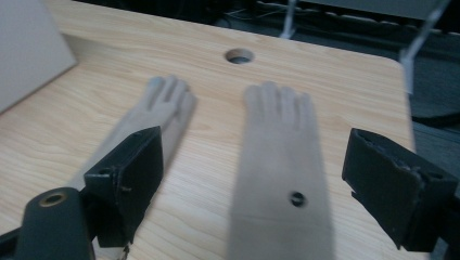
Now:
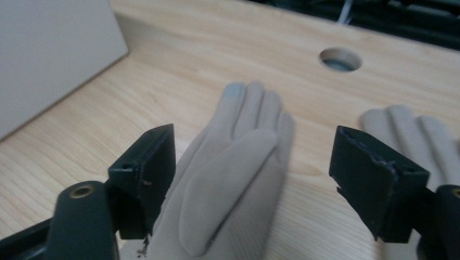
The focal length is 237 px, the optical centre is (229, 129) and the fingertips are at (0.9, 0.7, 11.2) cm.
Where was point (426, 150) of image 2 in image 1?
[275, 106]
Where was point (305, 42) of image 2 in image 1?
[215, 46]
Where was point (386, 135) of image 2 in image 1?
[254, 101]
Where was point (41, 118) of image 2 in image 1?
[4, 115]
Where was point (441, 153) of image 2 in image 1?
[282, 111]
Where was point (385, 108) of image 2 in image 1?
[260, 84]
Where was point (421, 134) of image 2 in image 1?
[276, 98]
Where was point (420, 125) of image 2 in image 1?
[277, 92]
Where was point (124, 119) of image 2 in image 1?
[72, 109]
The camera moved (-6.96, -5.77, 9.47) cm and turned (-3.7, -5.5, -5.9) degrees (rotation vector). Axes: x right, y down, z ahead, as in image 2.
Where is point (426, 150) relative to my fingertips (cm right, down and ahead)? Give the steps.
In image 1: (275, 106)
Lens distortion: small
With the camera's turn undone = (275, 106) rotated by (3.7, 5.5, 5.9) degrees = (303, 96)
Parallax in x = 303 - 426 = -123 px
Pixels from centre = 303 - 229 = 74 px
Depth = (focal length * move right - pixels from centre * move ahead) / parallax = (237 * (-6.96) - 74 * 9.47) / (-123) = (-1649.52 - 700.78) / (-123) = -2350.3 / (-123) = 19.1 cm
Right of the camera: about 16.1 cm
Down from the camera: about 1.7 cm
From the fingertips = (right, down, depth) - fingertips = (16.1, 1.7, 19.1) - (0.9, 0.7, 11.2) = (15.2, 1.0, 7.9) cm
Is that point where the fingertips would close? no
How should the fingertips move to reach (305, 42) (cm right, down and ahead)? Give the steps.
In image 1: (215, 46)
Lens distortion: small
With the camera's turn undone = (215, 46) rotated by (3.7, 5.5, 5.9) degrees = (247, 28)
Parallax in x = 247 - 305 = -58 px
Pixels from centre = 247 - 229 = 18 px
Depth = (focal length * move right - pixels from centre * move ahead) / parallax = (237 * (-6.96) - 18 * 9.47) / (-58) = (-1649.52 - 170.46) / (-58) = -1819.98 / (-58) = 31.4 cm
Right of the camera = (x - centre x) * depth / focal length = (305 - 229) * 31.4 / 237 = 10.1 cm
Down from the camera = (y - centre y) * depth / focal length = (42 - 129) * 31.4 / 237 = -11.5 cm
From the fingertips = (right, down, depth) - fingertips = (10.1, -11.5, 31.4) - (0.9, 0.7, 11.2) = (9.2, -12.2, 20.2) cm
Is that point where the fingertips would close? no
